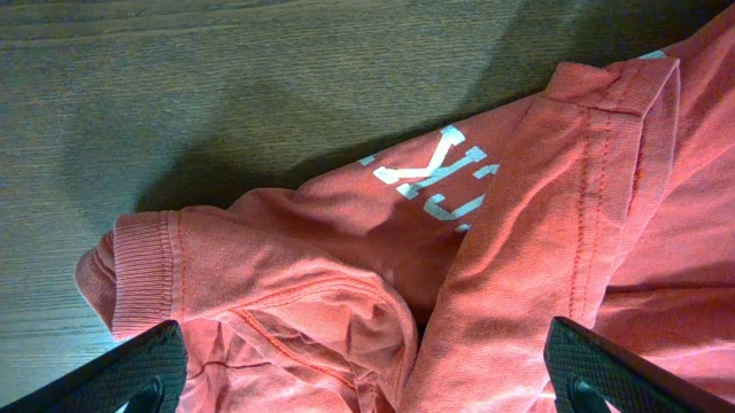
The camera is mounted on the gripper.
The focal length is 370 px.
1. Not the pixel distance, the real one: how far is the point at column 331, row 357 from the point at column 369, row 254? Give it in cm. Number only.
6.1
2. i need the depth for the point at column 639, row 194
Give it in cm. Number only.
14.3
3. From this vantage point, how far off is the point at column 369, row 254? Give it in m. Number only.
0.179
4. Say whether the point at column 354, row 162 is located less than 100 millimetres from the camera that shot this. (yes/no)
No
